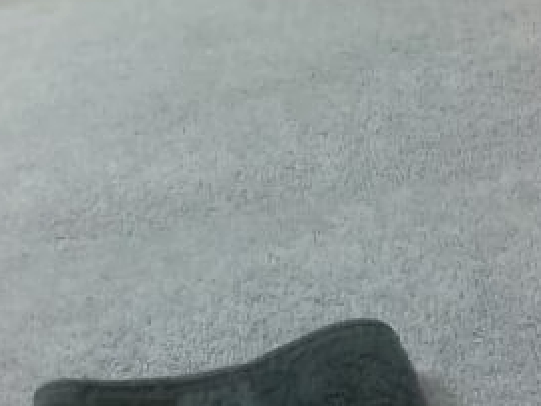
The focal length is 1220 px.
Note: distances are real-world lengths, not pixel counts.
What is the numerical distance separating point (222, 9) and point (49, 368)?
0.239 metres

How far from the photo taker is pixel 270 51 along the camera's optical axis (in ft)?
1.849

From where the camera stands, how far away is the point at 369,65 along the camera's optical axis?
53.8 centimetres

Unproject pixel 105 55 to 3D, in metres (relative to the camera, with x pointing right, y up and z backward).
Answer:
(-0.076, 0.068, -0.590)

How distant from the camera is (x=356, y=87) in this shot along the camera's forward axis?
0.526m

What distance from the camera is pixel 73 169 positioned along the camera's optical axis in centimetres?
52.0

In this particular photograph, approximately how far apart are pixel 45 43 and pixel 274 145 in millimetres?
162

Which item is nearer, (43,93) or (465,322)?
(465,322)

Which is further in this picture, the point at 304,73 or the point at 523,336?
the point at 304,73

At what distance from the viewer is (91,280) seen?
1.504 feet

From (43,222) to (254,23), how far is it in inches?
6.03

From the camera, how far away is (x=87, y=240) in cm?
47.9

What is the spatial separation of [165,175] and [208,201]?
0.029m

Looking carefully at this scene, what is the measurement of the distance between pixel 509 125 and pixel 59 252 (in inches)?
7.13

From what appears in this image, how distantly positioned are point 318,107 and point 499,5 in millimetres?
104

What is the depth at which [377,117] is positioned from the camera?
504mm

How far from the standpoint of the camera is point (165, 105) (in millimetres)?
545

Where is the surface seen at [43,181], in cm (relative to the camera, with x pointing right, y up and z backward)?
(-9.2, 0.8, -51.8)

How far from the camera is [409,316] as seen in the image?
0.406 m

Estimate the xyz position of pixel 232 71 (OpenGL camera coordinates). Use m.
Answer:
(-0.017, 0.059, -0.557)
